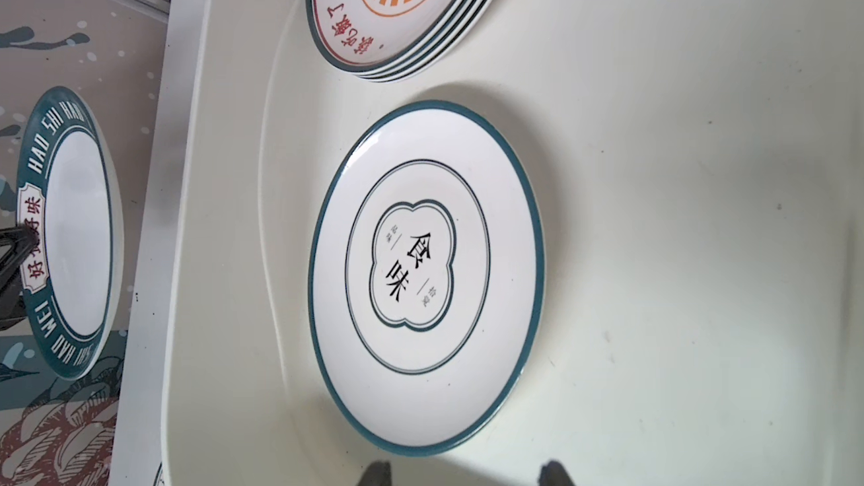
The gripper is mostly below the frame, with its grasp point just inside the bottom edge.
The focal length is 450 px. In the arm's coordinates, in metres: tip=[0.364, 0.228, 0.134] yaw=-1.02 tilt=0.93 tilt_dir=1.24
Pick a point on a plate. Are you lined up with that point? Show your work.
Plate: pixel (428, 245)
Where the gripper would land if lowered vertically: (641, 409)
Gap right in the image ≈ -0.111 m
Gap up in the image ≈ 0.073 m
Image right, in the arm's axes = (cos(yaw), sin(yaw)) = (cos(-1.02), sin(-1.02)) = (0.523, -0.852)
Image up, in the arm's axes = (-sin(yaw), cos(yaw)) = (0.852, 0.523)
Move = gap right · image right + gap up · image up = -0.111 · (0.523, -0.852) + 0.073 · (0.852, 0.523) = (0.004, 0.133) m
Goal = tip + move = (0.364, 0.228) + (0.004, 0.133) = (0.368, 0.361) m
Distance to move = √(0.004² + 0.133²) = 0.133 m
Lined up (within 0.02 m)? 0.133 ≥ 0.02, so no
